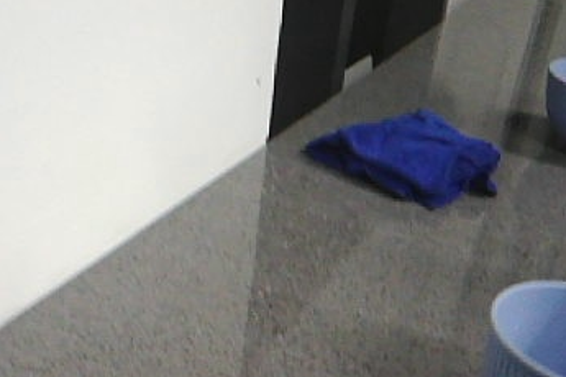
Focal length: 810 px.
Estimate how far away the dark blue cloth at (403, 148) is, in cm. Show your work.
Physical size ≈ 13.6 cm
Edges: (353, 126), (494, 189)
Size in the image = √((494 - 353)² + (189 - 126)²) = 154 px
Depth = focal length × physical size / size in the image = 810 × 13.6 / 154 = 71.5 cm
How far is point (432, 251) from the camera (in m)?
0.618
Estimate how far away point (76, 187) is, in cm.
49.9
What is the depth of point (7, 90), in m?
0.412
